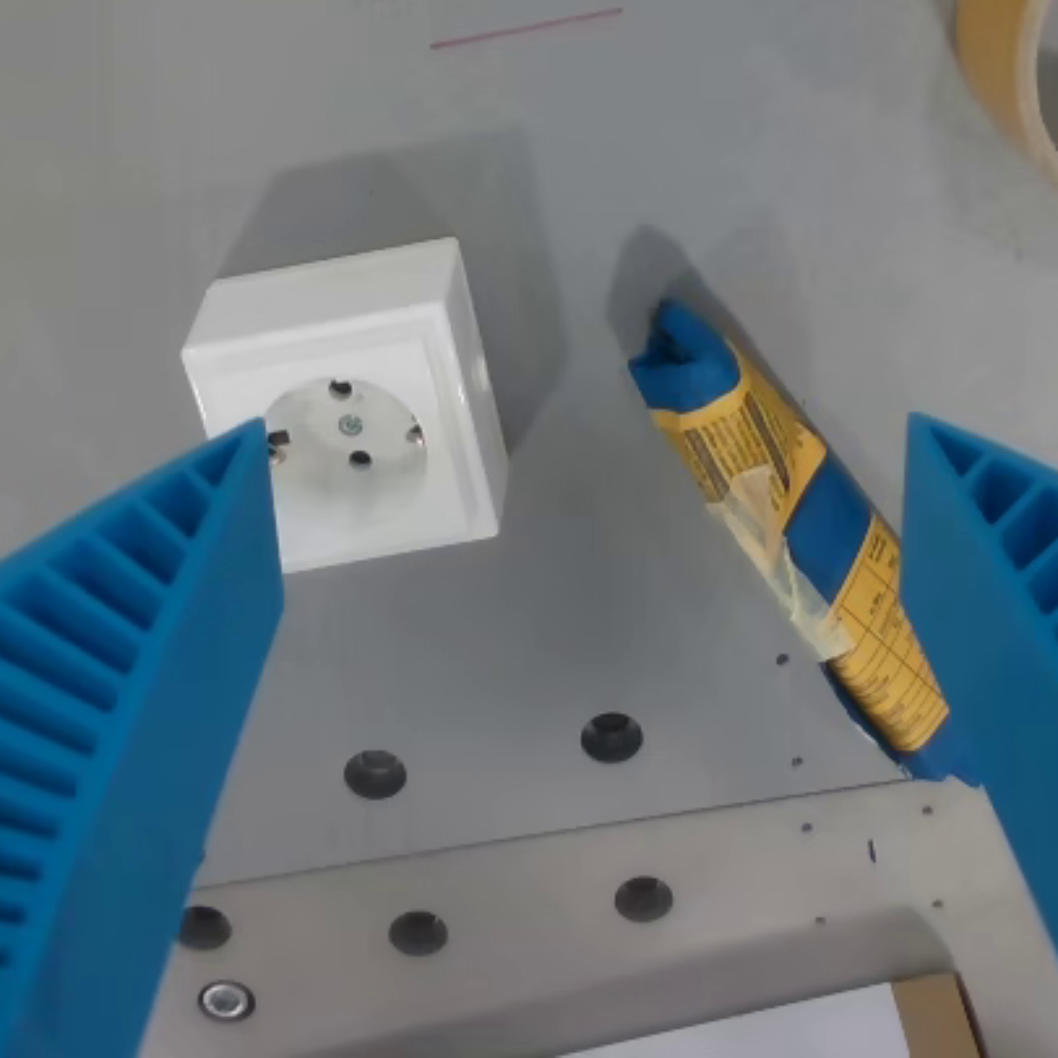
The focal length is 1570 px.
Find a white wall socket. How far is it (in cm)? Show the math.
Pixel: (353, 353)
Opposite edges: (318, 264), (371, 556)
Size in the image = sqrt((371 - 318)**2 + (556 - 264)**2) = 297 px
True size ~ 7.2 cm
Distance = focal length * true size / size in the image = 1570 * 7.2 / 297 = 38.1 cm
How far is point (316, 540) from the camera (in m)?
0.371
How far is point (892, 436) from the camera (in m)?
0.416
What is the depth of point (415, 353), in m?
0.351
